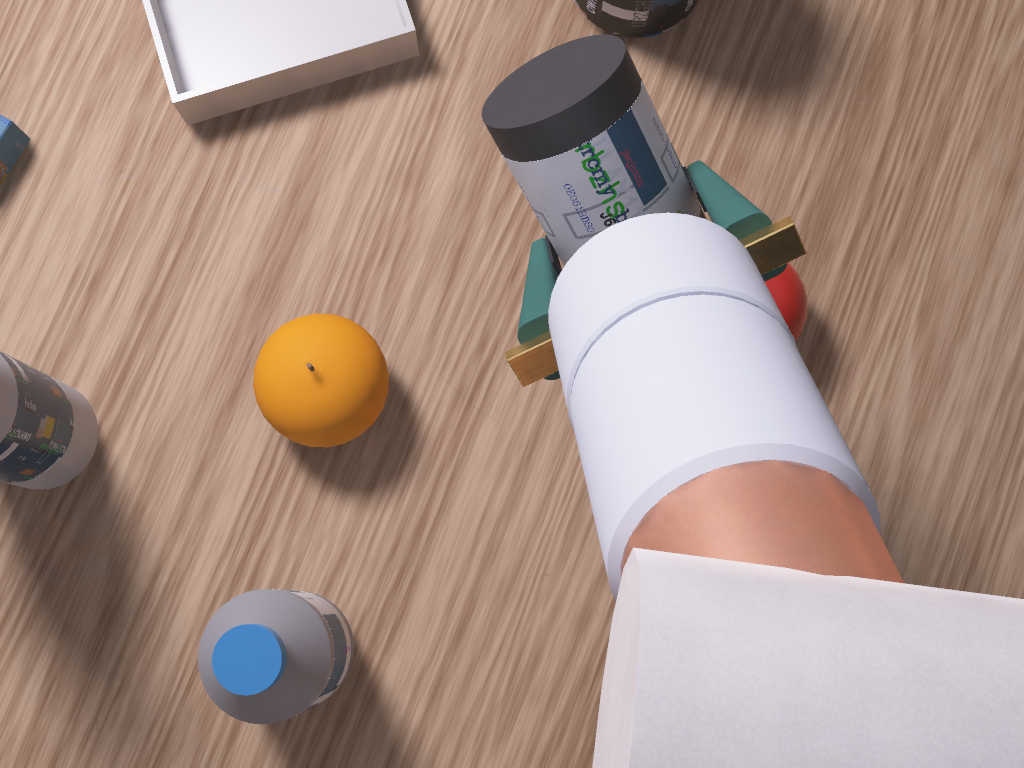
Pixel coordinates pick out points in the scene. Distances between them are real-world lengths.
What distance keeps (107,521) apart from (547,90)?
1.205 feet

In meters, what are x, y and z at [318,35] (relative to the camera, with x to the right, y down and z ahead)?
(-0.111, -0.201, 0.732)

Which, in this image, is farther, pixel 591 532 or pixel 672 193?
pixel 591 532

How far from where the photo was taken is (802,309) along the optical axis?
2.166ft

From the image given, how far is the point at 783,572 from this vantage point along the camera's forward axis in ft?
0.918

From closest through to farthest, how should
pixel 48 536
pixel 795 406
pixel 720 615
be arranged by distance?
pixel 720 615 → pixel 795 406 → pixel 48 536

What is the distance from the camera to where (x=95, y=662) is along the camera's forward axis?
0.674 metres

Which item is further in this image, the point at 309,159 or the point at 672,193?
the point at 309,159

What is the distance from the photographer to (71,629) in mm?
677

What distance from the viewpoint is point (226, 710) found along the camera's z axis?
580mm

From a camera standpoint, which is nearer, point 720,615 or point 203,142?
point 720,615

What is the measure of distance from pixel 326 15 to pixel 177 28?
0.282 ft

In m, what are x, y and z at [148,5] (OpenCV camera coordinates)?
(-0.201, -0.209, 0.703)

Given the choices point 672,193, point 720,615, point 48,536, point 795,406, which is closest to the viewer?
point 720,615

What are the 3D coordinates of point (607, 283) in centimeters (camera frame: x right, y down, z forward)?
(3.0, -3.2, 39.9)

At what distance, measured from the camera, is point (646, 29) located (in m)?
0.719

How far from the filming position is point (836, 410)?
699 millimetres

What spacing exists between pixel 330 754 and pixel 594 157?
1.203 feet

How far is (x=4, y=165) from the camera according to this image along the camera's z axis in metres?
0.712

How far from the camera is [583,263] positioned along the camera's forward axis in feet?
1.371

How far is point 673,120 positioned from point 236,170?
0.822 ft

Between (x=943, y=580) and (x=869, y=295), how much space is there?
6.32 inches

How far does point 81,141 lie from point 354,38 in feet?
0.545
